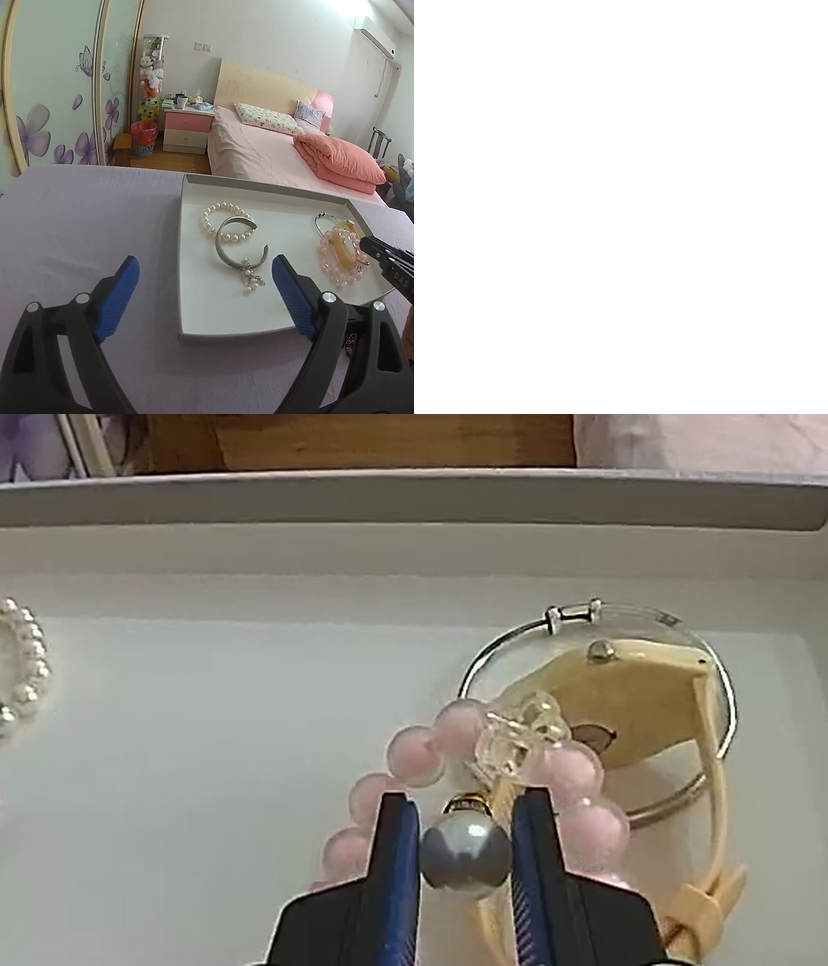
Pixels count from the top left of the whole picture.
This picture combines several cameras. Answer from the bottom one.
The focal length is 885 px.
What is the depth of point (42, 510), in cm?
26.7
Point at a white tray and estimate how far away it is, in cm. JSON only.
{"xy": [326, 542], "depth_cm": 26.0}
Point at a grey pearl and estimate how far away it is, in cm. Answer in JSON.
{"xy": [465, 853], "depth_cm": 11.8}
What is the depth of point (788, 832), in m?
0.186
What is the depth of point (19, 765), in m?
0.216
